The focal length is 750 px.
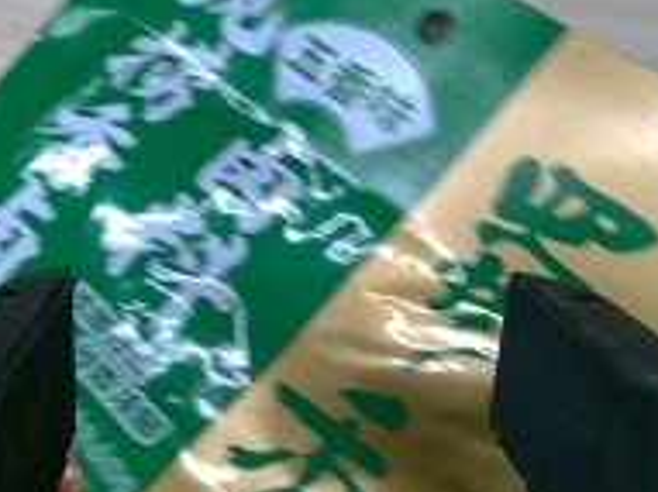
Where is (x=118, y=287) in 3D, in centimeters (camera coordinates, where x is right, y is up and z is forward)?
(-4.3, -0.8, 15.0)

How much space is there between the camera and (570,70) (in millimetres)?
155

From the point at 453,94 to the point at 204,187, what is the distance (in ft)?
0.177

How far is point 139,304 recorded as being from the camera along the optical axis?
0.148 m

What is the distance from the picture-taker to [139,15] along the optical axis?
0.175 meters

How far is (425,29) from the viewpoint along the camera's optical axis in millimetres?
162

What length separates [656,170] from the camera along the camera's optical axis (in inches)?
5.78

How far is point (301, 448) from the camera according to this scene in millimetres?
138

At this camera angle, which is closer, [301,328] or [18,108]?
[301,328]

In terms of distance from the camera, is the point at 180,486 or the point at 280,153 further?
the point at 280,153

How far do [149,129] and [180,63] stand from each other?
0.059 feet

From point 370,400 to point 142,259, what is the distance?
54 mm

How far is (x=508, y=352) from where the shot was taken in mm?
101

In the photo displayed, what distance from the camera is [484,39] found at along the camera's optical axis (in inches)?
6.28

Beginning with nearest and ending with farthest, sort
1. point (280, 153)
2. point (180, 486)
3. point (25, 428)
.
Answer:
1. point (25, 428)
2. point (180, 486)
3. point (280, 153)

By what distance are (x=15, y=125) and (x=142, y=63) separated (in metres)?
0.034

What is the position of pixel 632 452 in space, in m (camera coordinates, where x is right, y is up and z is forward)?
(0.029, -0.020, 0.077)

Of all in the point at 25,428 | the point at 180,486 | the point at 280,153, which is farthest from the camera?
the point at 280,153

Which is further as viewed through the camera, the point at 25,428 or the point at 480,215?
the point at 480,215

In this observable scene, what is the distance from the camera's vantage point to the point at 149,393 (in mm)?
142

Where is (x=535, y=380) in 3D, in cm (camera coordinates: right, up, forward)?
(2.4, -1.6, 9.4)

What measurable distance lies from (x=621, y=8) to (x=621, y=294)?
0.064 metres

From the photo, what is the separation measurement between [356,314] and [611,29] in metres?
0.081
